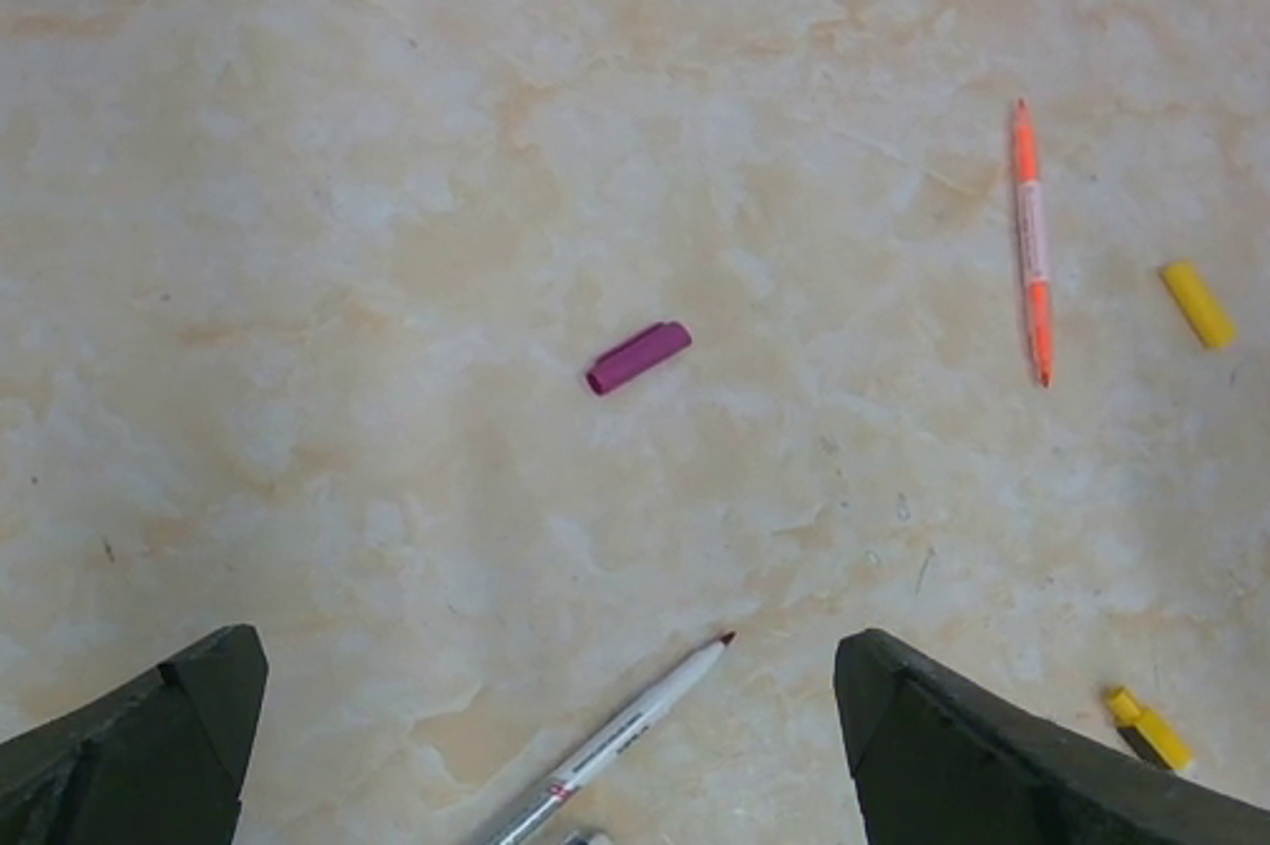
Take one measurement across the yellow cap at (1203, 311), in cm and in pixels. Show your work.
Real size: about 4.2 cm
Edges: (1175, 263), (1224, 345)
Size in pixels = sqrt((1224 - 1175)^2 + (345 - 263)^2) = 96 px
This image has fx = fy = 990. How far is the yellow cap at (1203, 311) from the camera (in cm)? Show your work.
Distance from the camera = focal length * real size / size in pixels = 990 * 4.2 / 96 = 43.3 cm
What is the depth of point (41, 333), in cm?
33.2
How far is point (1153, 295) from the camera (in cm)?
43.5
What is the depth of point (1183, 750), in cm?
37.1
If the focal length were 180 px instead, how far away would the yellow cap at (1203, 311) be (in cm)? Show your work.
Distance from the camera = focal length * real size / size in pixels = 180 * 4.2 / 96 = 7.9 cm
